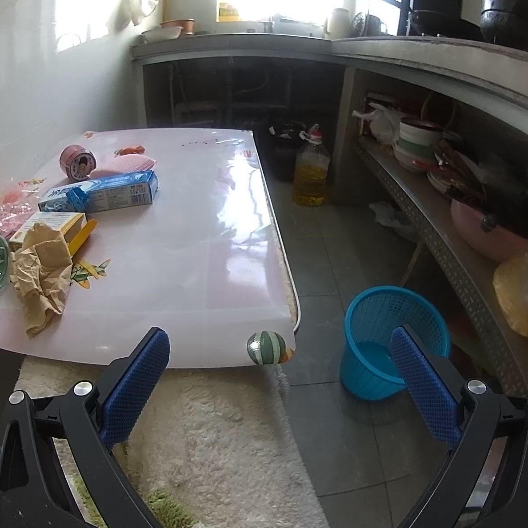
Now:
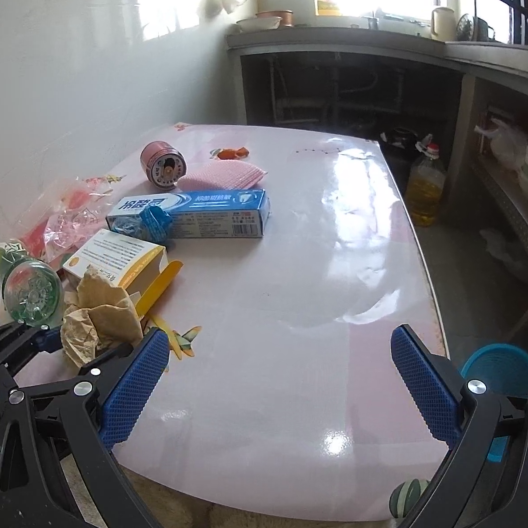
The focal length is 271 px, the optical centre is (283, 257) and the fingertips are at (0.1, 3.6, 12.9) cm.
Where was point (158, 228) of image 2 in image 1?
[79, 202]
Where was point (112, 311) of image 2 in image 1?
[51, 245]
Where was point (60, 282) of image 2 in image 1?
[8, 250]
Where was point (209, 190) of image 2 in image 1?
[114, 175]
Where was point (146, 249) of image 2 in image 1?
[72, 216]
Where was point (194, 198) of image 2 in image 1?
[103, 181]
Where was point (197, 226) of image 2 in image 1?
[106, 200]
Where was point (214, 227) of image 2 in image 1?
[118, 200]
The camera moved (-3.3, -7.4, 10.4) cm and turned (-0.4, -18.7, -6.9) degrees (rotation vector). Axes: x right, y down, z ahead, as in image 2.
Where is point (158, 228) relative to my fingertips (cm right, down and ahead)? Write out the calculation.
Match in image 1: (79, 202)
Lens distortion: too large to triangulate
Estimated depth: about 25.9 cm
Right of the camera: about -12.9 cm
Down from the camera: about -3.0 cm
Offset = (right, down, depth) - fingertips = (-12.9, -3.0, 25.9) - (0.1, 3.6, 12.9) = (-13.0, -6.6, 13.0) cm
Between the fingers? no
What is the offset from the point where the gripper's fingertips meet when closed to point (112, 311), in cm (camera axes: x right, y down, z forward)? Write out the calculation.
Match in image 1: (51, 245)
Lens distortion: too large to triangulate
Estimated depth: about 16.8 cm
Right of the camera: about -12.6 cm
Down from the camera: about 4.0 cm
Offset = (right, down, depth) - fingertips = (-12.6, 4.0, 16.8) - (0.1, 3.6, 12.9) = (-12.7, 0.4, 3.9) cm
Between the fingers? no
